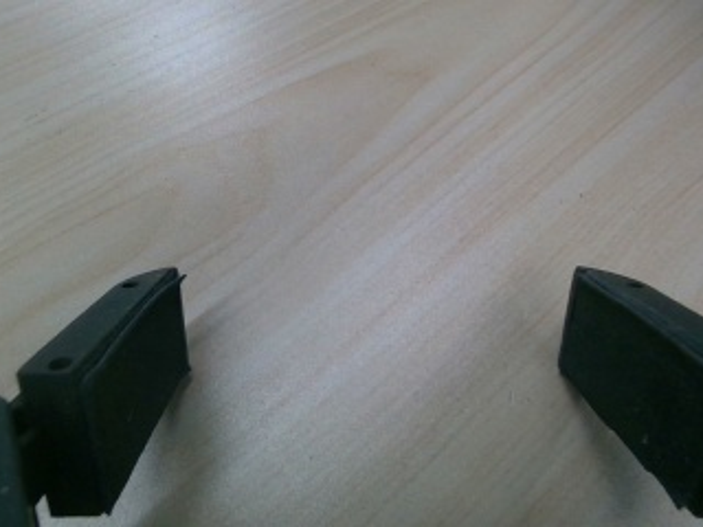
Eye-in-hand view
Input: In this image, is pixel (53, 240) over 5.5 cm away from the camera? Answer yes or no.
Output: yes
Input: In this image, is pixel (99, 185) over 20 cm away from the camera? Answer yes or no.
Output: no
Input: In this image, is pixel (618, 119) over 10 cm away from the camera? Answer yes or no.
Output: yes
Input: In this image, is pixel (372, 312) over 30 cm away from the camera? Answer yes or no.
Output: no
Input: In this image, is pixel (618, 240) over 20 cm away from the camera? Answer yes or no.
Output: no
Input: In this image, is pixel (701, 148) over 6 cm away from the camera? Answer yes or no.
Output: yes
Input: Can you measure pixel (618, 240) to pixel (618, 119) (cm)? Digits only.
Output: 4.3
